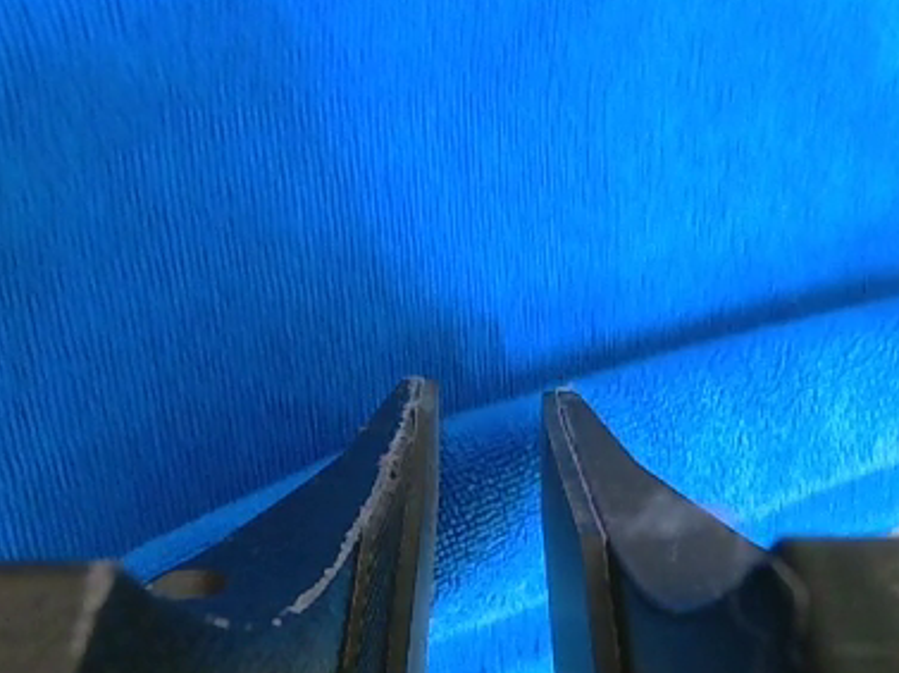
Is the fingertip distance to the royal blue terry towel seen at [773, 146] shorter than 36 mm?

no

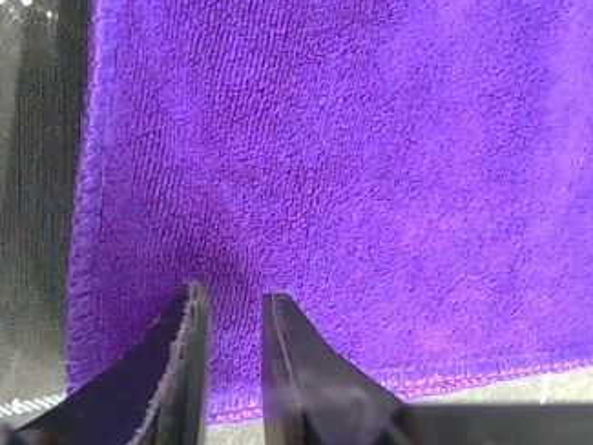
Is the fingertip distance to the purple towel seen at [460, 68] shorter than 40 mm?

no

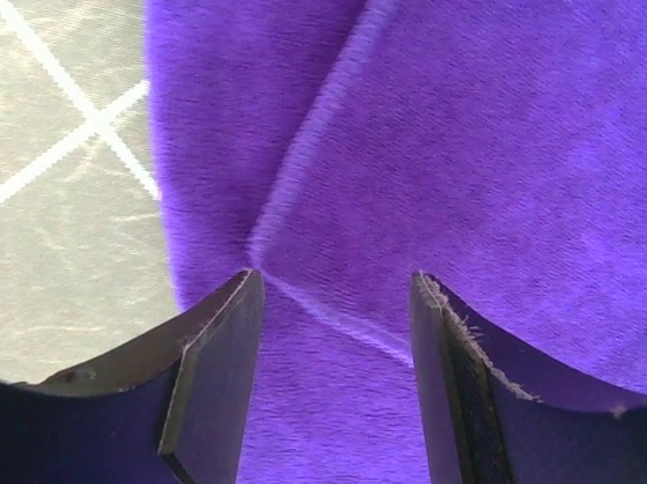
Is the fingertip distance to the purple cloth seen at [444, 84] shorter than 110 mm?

yes

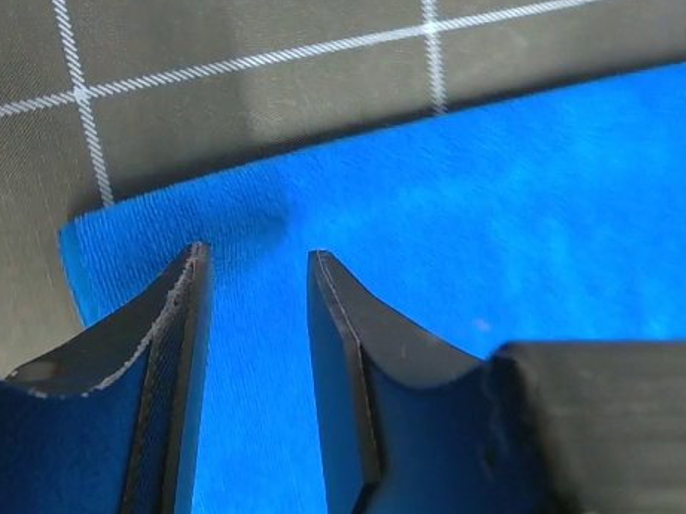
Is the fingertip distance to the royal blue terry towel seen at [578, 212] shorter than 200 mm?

yes

